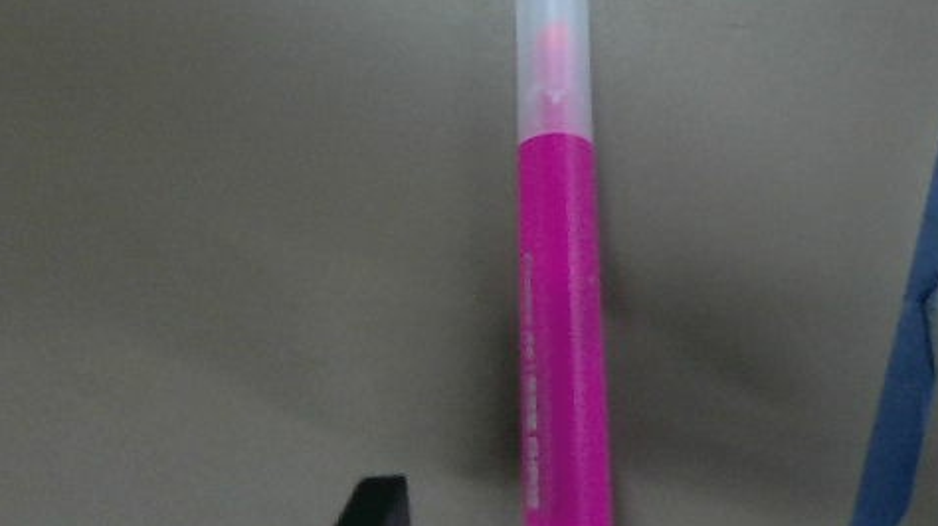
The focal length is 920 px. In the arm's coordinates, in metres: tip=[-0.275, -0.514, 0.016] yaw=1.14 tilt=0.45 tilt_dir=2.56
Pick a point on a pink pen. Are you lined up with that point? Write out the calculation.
Pink pen: pixel (562, 366)
Where the gripper would land: (660, 498)
Gap right in the image ≈ -0.018 m
Gap up in the image ≈ 0.023 m
Image right, in the arm's axes = (cos(yaw), sin(yaw)) = (cos(1.14), sin(1.14)) = (0.418, 0.909)
Image up, in the arm's axes = (-sin(yaw), cos(yaw)) = (-0.909, 0.418)
Move = gap right · image right + gap up · image up = -0.018 · (0.418, 0.909) + 0.023 · (-0.909, 0.418) = (-0.028, -0.007) m
Goal = tip + move = (-0.275, -0.514) + (-0.028, -0.007) = (-0.303, -0.521) m
Length of the move = √((-0.028)² + (-0.007)²) = 0.029 m
Lined up (within 0.02 m)? 0.029 ≥ 0.02, so no
